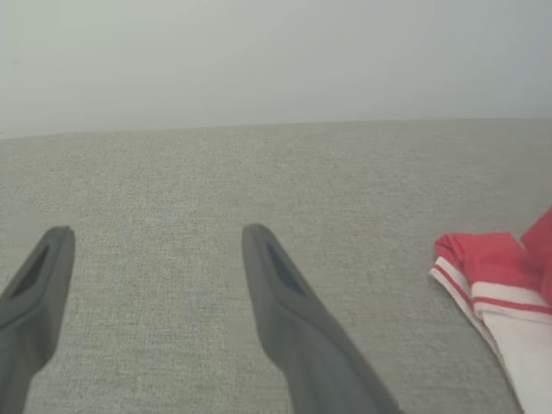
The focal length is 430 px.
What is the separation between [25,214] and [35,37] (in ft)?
1.23

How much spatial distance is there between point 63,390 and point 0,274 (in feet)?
0.35

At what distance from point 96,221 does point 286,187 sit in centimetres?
15.0

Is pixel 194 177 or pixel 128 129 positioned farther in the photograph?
pixel 128 129

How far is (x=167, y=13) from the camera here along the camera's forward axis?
55.1cm

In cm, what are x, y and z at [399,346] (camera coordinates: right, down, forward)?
(6.0, 7.0, 23.1)

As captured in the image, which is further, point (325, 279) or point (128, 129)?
point (128, 129)

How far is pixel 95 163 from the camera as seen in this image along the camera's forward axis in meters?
0.38

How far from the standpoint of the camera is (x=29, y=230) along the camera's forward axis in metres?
0.29

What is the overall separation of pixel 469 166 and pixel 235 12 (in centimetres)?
35.3

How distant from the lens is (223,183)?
1.143 feet

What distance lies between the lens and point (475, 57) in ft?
2.08

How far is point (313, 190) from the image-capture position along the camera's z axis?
1.132ft

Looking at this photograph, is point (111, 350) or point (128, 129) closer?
point (111, 350)

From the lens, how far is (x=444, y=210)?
32.9cm

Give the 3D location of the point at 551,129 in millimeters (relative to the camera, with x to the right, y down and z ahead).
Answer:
(259, -75, 466)

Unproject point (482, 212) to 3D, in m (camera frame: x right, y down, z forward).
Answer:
(0.138, 0.004, 0.327)

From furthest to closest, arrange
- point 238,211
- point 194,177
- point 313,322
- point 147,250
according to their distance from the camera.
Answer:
point 194,177 → point 238,211 → point 147,250 → point 313,322

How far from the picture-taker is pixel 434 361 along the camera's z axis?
0.743 feet

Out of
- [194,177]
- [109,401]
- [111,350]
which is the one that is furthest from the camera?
[194,177]

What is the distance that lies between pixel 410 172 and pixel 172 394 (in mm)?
264

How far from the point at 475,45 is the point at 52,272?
0.66 m

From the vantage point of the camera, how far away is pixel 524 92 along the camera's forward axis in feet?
2.20
